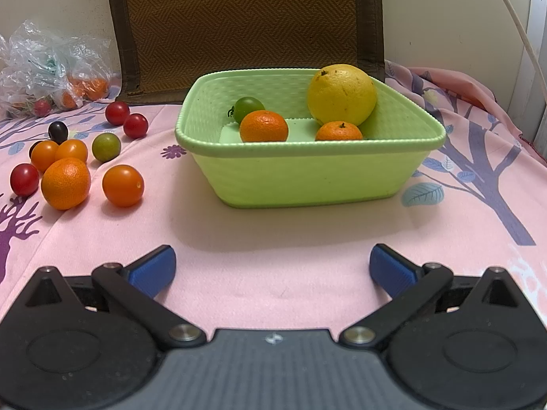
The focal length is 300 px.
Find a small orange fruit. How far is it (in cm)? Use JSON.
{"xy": [262, 125], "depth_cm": 22.4}
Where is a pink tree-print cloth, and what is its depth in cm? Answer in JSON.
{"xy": [484, 202], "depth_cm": 18.6}
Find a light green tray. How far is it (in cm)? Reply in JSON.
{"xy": [299, 171], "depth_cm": 15.9}
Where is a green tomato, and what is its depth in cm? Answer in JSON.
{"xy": [105, 146], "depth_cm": 22.4}
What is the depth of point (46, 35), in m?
0.369
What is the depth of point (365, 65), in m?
0.357
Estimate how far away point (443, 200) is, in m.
0.190
